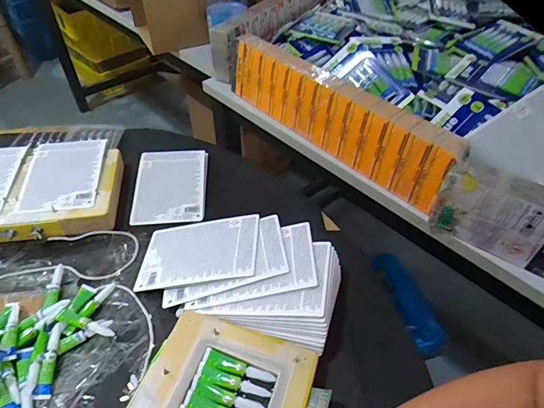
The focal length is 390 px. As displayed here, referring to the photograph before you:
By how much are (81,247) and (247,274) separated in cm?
27.0

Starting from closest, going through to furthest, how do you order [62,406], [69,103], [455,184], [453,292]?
[62,406] < [455,184] < [453,292] < [69,103]

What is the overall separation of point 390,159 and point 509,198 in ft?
0.594

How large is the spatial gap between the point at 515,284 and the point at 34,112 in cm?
250.7

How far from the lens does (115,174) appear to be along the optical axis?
64.9cm

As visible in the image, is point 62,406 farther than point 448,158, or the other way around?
point 448,158

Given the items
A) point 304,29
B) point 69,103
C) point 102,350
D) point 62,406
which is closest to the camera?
point 62,406

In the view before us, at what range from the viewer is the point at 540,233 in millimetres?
505

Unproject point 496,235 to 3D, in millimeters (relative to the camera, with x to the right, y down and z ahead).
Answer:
(309, 43, 542)

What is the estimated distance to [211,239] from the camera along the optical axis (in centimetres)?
55.2

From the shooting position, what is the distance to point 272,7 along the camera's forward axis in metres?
0.979

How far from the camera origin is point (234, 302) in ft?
1.542

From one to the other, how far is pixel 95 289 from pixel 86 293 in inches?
0.46

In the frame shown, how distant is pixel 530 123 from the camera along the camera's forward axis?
490 mm

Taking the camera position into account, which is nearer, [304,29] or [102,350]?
[102,350]

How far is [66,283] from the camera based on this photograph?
1.720ft

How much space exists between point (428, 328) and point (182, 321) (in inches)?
42.19

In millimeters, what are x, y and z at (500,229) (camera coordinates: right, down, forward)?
(307, 34, 532)

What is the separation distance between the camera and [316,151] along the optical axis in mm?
741

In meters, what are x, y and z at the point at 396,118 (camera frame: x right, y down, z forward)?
(0.199, -0.136, 0.632)

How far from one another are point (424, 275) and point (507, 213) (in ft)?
2.913

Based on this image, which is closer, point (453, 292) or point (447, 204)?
point (447, 204)

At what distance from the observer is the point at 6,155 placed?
658 mm
